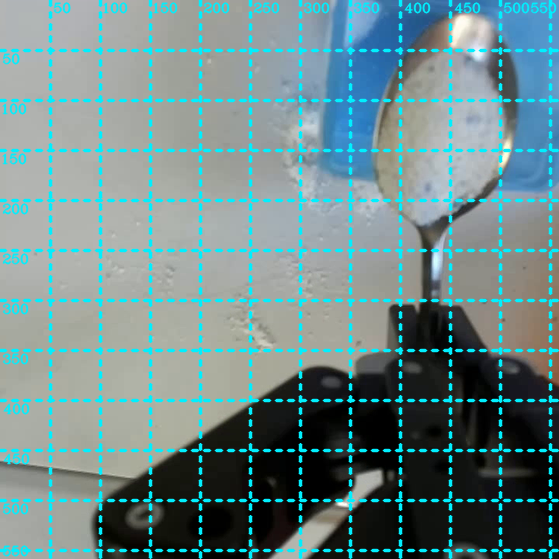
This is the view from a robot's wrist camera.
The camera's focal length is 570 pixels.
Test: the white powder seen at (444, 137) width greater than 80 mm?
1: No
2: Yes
1: No
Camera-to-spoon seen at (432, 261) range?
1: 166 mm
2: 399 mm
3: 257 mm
1: 166 mm
